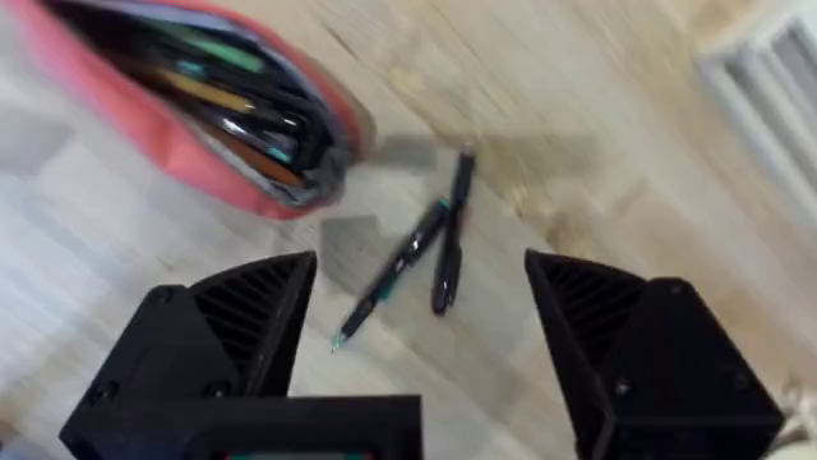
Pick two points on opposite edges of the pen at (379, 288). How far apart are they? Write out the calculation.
Actual size ≈ 14.7 cm
Edge pixels: (332, 349), (447, 203)
Apparent size = sqrt((447 - 332)^2 + (349 - 203)^2) = 186 px
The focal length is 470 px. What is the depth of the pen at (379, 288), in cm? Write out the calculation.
Distance from the camera = focal length * actual size / apparent size = 470 * 14.7 / 186 = 37.1 cm
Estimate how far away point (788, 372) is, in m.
0.397
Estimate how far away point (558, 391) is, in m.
0.388
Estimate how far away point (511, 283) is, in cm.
37.0
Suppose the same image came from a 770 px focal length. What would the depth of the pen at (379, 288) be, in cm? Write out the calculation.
Distance from the camera = focal length * actual size / apparent size = 770 * 14.7 / 186 = 60.9 cm
